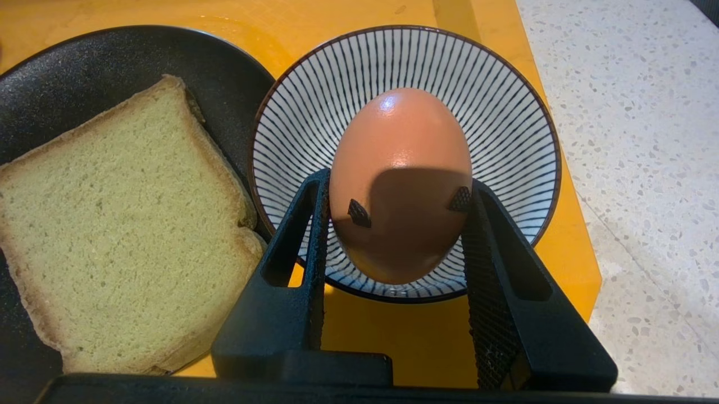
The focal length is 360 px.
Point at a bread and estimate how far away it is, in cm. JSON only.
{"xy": [124, 224], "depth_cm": 16.8}
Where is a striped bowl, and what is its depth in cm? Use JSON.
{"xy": [505, 112], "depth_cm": 15.4}
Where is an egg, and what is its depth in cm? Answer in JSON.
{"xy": [399, 179], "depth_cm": 9.5}
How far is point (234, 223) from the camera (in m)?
0.162
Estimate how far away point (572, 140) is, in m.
0.207
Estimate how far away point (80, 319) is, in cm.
15.1
